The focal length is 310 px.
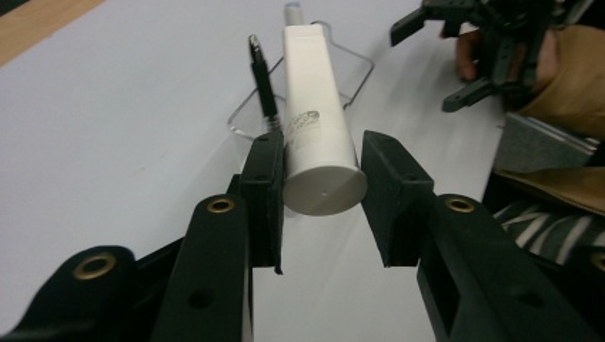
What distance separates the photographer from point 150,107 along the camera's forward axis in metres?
0.325

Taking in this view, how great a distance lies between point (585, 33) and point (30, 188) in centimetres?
54.7

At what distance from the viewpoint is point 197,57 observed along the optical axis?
0.363 metres

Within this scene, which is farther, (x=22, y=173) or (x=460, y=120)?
(x=460, y=120)

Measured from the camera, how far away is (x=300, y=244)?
0.893ft

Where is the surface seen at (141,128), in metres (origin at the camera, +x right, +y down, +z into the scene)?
(-0.162, -0.043, 0.312)

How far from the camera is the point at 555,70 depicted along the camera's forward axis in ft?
1.003

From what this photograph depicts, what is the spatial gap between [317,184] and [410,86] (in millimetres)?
317

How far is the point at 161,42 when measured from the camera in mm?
368

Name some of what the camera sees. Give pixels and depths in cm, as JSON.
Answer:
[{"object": "tube", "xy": [314, 128], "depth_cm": 10.6}]

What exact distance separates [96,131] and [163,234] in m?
0.133

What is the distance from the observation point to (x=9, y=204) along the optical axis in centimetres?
26.7

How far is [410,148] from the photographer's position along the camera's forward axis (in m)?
0.329

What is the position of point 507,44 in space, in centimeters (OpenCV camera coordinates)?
(18.1, -11.2, 27.1)

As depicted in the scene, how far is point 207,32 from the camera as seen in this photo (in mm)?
384

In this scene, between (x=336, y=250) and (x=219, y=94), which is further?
(x=219, y=94)

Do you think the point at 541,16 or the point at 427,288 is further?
the point at 541,16

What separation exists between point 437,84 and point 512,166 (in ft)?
3.111
